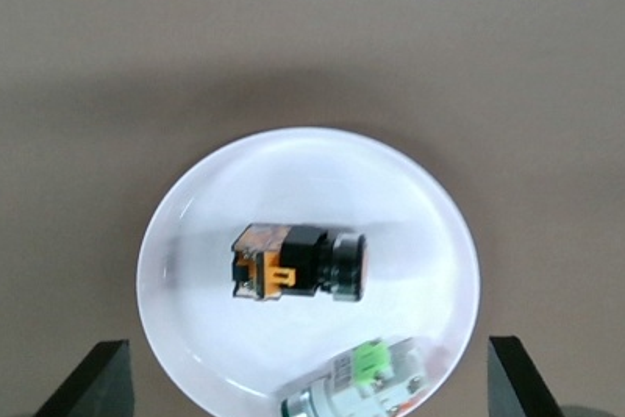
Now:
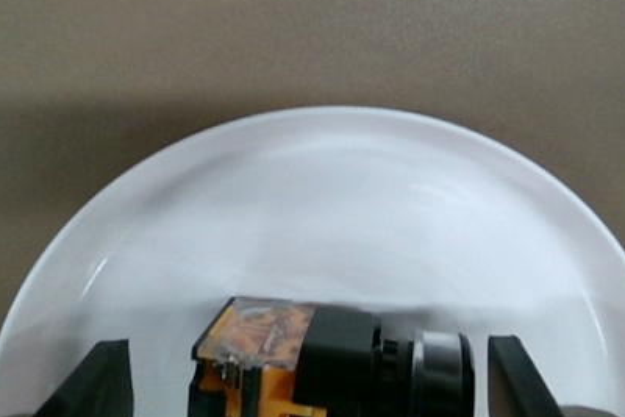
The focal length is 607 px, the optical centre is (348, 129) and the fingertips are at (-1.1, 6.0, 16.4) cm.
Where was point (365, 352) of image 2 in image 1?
[312, 244]
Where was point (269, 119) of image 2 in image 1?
[262, 135]
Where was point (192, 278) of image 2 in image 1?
[231, 215]
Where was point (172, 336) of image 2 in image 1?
[222, 243]
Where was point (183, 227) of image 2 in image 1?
[224, 189]
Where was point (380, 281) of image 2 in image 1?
[326, 211]
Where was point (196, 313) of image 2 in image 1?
[233, 231]
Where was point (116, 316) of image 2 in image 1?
[194, 236]
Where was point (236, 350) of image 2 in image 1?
[252, 246]
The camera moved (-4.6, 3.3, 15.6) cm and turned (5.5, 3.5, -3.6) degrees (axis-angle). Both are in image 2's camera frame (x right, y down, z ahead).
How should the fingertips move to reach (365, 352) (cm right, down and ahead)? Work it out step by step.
In image 1: (312, 244)
Lens distortion: small
Without the rotation = (312, 244) rotated by (-5.5, -3.5, 3.6) degrees = (264, 303)
Parallax in x = 264 - 365 = -101 px
Pixels from centre = 264 - 348 = -84 px
Depth = (focal length × move right - pixels from centre × move ahead) / parallax = (607 × (-4.6) - (-84) × 15.6) / (-101) = (-2792.2 - (-1310.4)) / (-101) = -1481.8 / (-101) = 14.7 cm
Right of the camera = (x - centre x) × depth / focal length = (365 - 348) × 14.7 / 607 = 0.4 cm
Down from the camera = (y - centre y) × depth / focal length = (352 - 129) × 14.7 / 607 = 5.4 cm
Offset = (right, down, depth) - fingertips = (0.4, 5.4, 14.7) - (-1.1, 6.0, 16.4) = (1.5, -0.6, -1.7) cm
Between the fingers? yes
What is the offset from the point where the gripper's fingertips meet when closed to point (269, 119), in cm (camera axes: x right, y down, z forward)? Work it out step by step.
In image 1: (262, 135)
Lens distortion: small
Without the rotation = (262, 135) rotated by (-5.5, -3.5, 3.6) degrees = (221, 187)
Parallax in y = 187 - 119 = 68 px
Pixels from centre = 187 - 129 = 58 px
Depth = (focal length × move down - pixels from centre × move ahead) / parallax = (607 × 3.3 - 58 × 15.6) / 68 = (2003.1 - 904.8) / 68 = 1098.3 / 68 = 16.2 cm
Right of the camera = (x - centre x) × depth / focal length = (269 - 348) × 16.2 / 607 = -2.1 cm
Down from the camera = (y - centre y) × depth / focal length = (119 - 129) × 16.2 / 607 = -0.3 cm
Offset = (right, down, depth) - fingertips = (-2.1, -0.3, 16.2) - (-1.1, 6.0, 16.4) = (-1.0, -6.3, -0.2) cm
Between the fingers? no
